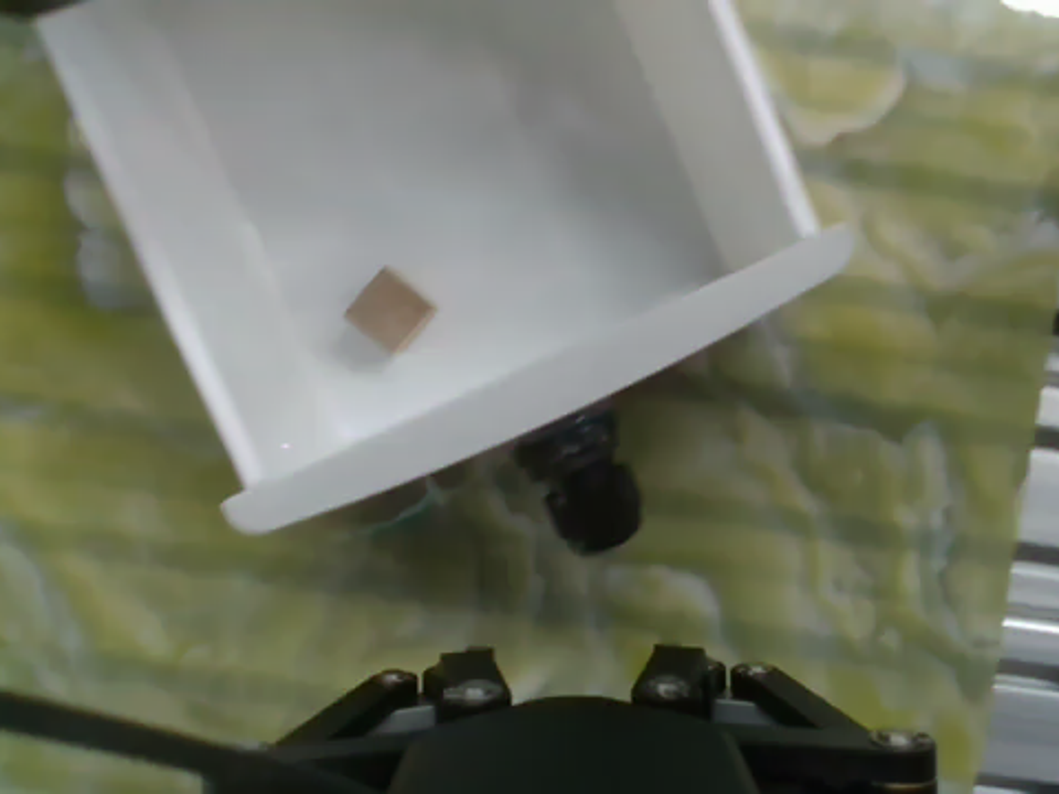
Measure the width of the tiny tan-brown cube from the image.
0.8 in
